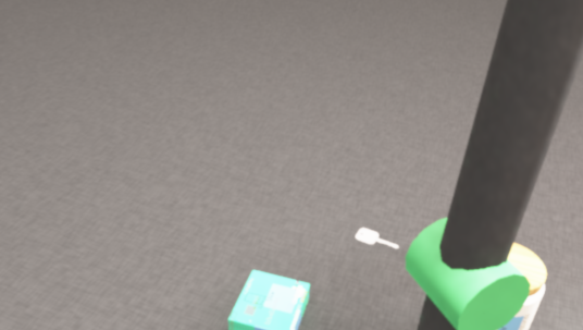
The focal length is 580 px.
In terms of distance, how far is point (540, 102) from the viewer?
0.358m

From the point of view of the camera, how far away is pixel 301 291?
2.227 feet

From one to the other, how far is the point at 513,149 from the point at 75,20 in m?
1.344

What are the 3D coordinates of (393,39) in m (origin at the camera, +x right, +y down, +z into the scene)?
(0.256, -0.315, 1.468)

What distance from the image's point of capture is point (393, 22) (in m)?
1.579

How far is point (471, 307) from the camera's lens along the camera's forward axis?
43.0 cm

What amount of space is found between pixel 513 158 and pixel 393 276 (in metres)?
0.397

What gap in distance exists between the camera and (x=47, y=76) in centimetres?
118.7

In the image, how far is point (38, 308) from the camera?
0.668m

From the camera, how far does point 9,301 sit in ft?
2.215

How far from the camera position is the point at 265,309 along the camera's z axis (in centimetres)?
65.1

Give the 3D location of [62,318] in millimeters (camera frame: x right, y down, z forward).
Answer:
(-265, 177, 658)

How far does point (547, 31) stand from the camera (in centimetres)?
33.5

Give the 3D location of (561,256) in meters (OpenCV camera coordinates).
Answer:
(0.373, 0.126, 0.800)
